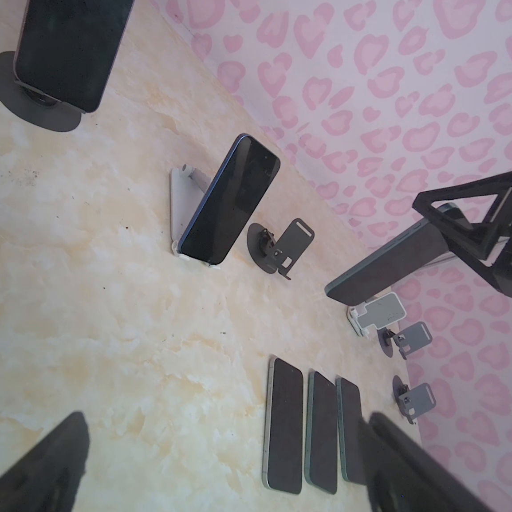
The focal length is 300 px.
Input: Starting at the middle of the photo, does the path to the dark stand near [35, 107] head away from or towards the right border?
Output: Away from.
Input: Which way, left or right, should the robot turn its wrist to bring the dark stand near [35, 107] to the middle of the picture?
Output: Left.
